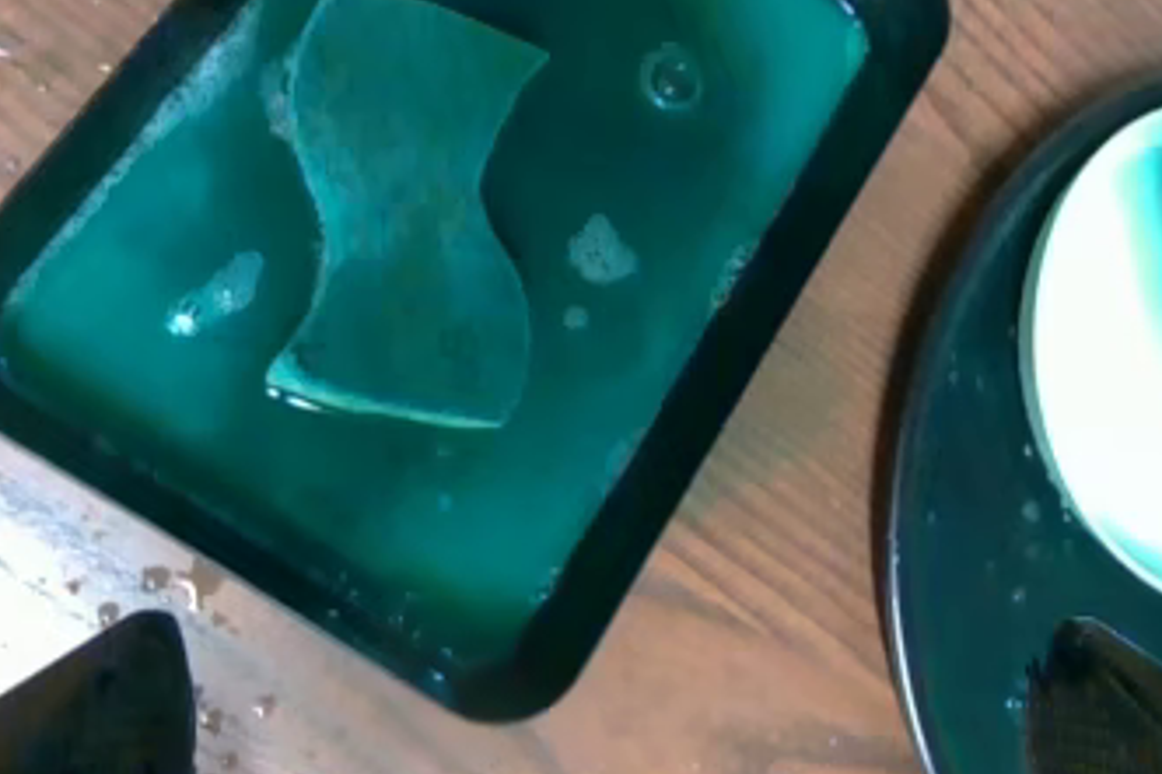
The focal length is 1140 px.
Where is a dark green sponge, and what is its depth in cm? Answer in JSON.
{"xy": [407, 78], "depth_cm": 32.1}
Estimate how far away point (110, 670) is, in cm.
8.1
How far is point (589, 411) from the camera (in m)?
0.351
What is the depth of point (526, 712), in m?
0.319
